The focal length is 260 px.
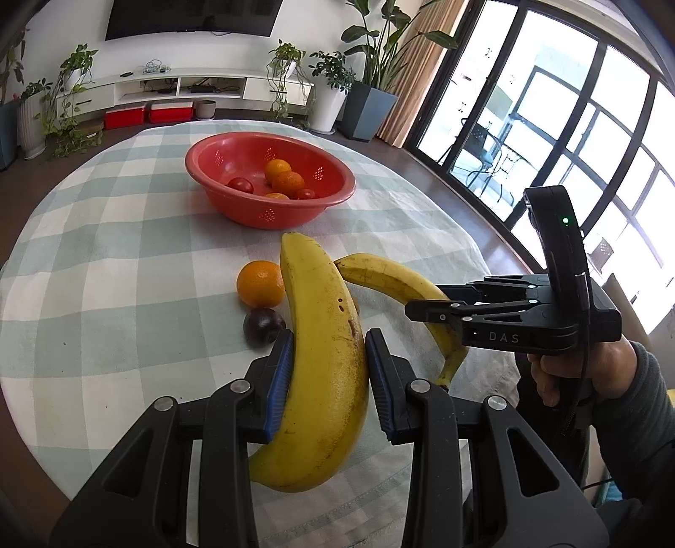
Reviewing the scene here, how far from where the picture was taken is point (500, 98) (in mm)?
1615

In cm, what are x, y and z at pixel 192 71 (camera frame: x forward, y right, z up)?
(130.2, -101.0, 147.2)

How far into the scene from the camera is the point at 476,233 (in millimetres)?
1722

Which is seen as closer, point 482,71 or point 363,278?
point 363,278

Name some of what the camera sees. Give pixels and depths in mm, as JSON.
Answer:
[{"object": "yellow banana", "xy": [325, 354], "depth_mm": 111}, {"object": "red colander bowl", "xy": [338, 196], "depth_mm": 262}, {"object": "dark plum", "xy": [264, 325], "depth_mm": 184}]

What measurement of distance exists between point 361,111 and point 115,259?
227.7 cm

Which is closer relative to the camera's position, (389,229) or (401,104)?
(389,229)

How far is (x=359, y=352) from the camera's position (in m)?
0.115

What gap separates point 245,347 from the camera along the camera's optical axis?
0.603ft

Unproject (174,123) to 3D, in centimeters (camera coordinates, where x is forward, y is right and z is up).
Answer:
(149.7, -117.9, 112.0)

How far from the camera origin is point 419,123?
2397 mm

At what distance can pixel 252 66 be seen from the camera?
1593 mm

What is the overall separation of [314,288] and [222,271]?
5.01 inches

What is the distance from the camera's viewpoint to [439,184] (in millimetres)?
2164

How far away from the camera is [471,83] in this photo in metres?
1.846

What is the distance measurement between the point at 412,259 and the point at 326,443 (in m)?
0.278

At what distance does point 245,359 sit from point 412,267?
0.227 metres

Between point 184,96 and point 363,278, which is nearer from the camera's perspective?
point 363,278
